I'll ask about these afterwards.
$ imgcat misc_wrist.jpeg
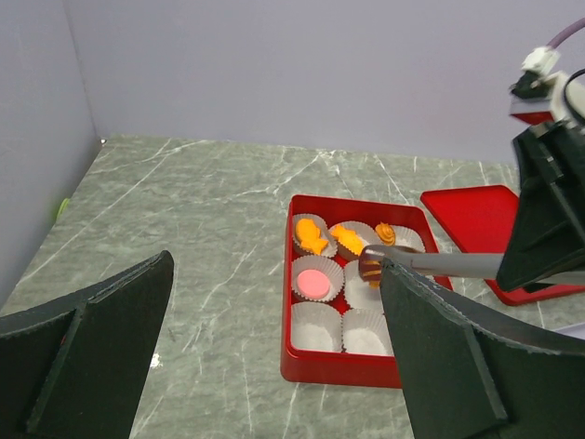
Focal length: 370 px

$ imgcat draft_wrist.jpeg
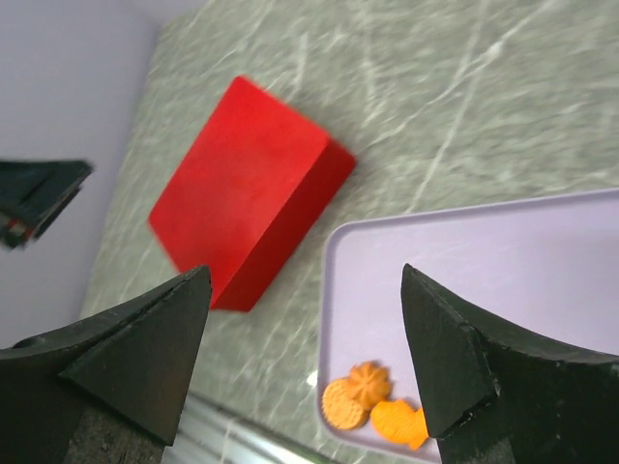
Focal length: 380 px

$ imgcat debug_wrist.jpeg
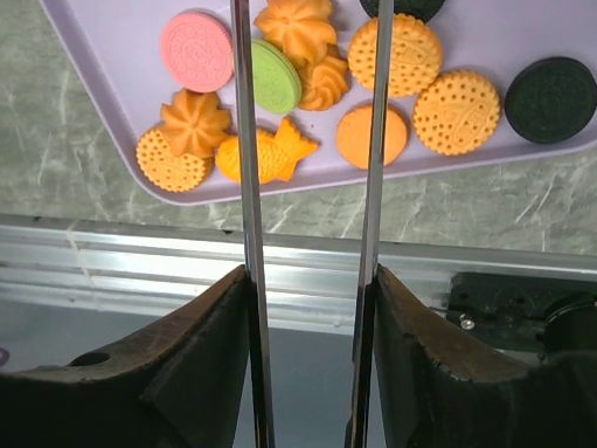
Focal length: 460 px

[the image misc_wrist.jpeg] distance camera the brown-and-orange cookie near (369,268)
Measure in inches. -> Roughly 18 inches.
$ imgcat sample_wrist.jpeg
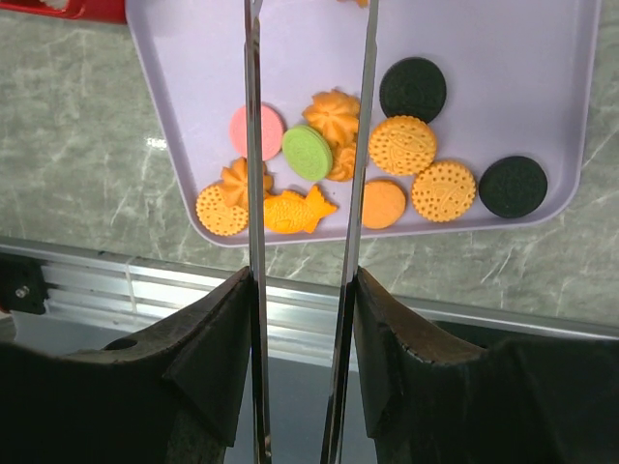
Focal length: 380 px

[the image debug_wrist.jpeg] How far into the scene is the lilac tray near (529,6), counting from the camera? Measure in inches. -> About 9 inches.
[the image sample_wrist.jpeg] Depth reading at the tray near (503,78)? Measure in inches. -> About 10 inches.
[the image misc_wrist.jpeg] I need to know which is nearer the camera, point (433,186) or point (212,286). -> Point (212,286) is closest.
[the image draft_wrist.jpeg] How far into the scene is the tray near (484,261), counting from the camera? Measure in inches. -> I'd estimate 13 inches.
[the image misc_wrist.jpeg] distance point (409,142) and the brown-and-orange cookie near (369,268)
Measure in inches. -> 16 inches
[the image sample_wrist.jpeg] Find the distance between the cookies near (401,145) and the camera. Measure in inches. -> That's 11 inches.
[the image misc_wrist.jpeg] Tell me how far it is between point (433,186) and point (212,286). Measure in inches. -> Close to 18 inches.
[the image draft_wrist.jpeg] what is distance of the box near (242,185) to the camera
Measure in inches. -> It's roughly 18 inches from the lens.
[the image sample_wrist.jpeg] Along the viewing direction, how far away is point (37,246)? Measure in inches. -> Estimated at 16 inches.
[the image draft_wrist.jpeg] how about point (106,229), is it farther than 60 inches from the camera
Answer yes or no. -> No.
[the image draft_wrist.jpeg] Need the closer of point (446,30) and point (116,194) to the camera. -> That would be point (446,30).
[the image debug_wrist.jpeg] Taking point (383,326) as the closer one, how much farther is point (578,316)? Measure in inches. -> That's about 7 inches.
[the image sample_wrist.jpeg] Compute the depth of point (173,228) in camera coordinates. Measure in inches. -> Looks like 14 inches.
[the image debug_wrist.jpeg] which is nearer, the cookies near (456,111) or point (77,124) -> That would be the cookies near (456,111).
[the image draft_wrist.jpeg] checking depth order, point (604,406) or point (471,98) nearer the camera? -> Point (604,406) is in front.
